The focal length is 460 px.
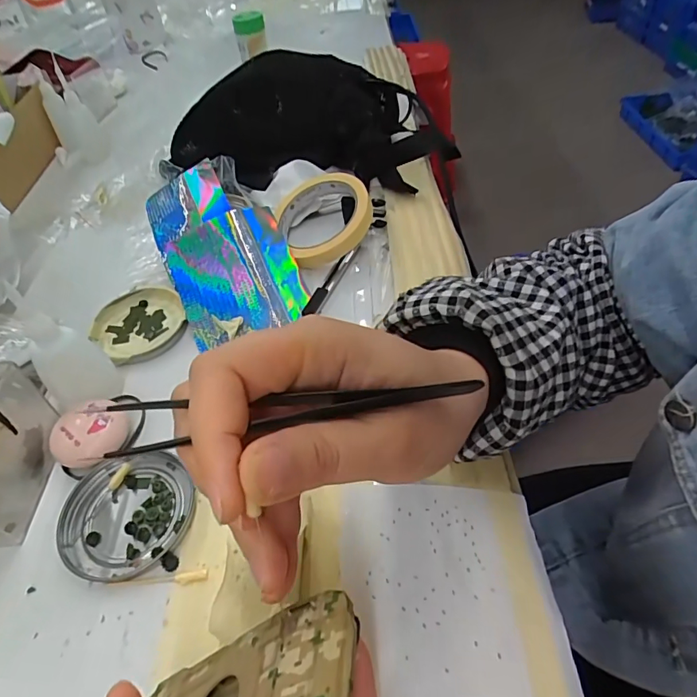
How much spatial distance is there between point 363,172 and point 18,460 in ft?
1.337

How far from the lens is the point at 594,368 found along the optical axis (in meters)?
0.311

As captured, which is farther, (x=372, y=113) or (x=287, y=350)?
(x=372, y=113)

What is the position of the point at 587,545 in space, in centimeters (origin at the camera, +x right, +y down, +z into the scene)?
(20.4, 16.9, 40.9)

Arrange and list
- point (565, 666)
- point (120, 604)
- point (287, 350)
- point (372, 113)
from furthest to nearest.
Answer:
point (372, 113)
point (120, 604)
point (565, 666)
point (287, 350)

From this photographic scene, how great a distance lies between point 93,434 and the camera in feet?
0.953

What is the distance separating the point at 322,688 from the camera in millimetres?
115

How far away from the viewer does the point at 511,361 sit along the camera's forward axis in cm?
21.4

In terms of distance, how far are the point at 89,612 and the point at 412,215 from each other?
40.8 cm

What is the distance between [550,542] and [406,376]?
1.117ft

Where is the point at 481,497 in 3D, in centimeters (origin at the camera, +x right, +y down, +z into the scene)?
(7.6, 8.6, 27.1)

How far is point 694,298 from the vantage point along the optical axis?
0.248 metres

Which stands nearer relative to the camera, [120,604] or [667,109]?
[120,604]

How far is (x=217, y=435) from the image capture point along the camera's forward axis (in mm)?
126

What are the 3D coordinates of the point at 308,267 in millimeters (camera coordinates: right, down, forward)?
(-37, -74, 416)

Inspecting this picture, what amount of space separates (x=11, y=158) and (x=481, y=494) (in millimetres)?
592

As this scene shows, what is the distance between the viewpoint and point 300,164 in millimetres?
487

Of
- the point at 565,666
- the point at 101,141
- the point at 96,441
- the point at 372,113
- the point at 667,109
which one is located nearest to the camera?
the point at 565,666

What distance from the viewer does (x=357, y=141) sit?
0.491 m

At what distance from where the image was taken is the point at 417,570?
0.248 m

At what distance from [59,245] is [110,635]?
397 millimetres

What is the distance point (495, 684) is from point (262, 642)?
0.133 meters

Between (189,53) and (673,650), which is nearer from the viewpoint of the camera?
(673,650)
